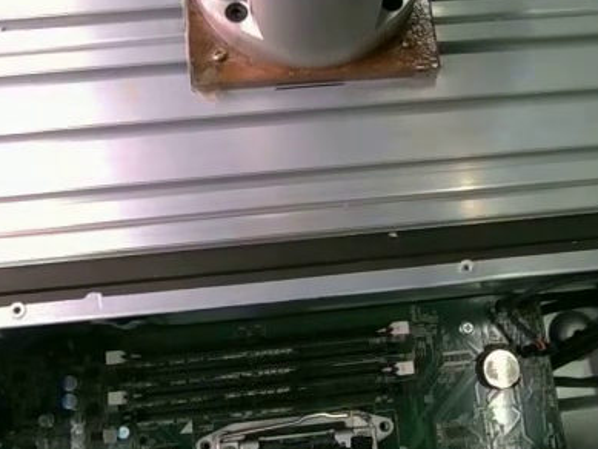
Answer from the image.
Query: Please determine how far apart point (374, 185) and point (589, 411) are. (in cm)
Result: 17.8 cm
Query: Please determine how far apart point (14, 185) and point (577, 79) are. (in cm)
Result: 36.0 cm
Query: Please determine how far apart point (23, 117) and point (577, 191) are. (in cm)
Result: 34.6 cm
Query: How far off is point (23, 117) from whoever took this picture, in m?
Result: 0.378 m
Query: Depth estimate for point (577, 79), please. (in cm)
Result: 39.3 cm
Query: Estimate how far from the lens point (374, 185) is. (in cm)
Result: 37.4 cm
